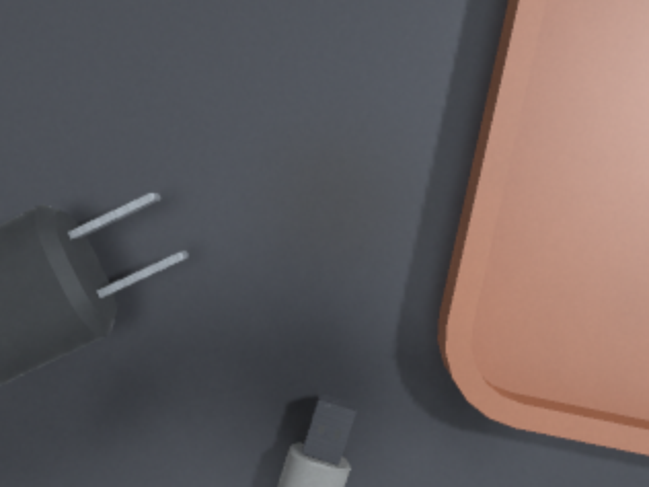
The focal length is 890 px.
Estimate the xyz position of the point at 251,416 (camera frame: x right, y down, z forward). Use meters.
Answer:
(-0.016, 0.037, 0.191)

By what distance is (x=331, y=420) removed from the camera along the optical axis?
0.592 feet

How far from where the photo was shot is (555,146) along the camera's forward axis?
0.604 feet

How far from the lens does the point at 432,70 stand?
187 millimetres

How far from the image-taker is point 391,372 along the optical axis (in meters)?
0.190

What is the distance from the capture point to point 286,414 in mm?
191

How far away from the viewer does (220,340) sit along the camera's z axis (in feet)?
0.623

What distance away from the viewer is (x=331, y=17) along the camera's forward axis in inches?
7.35

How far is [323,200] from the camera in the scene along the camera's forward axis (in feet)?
0.618

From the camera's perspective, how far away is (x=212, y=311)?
190 millimetres
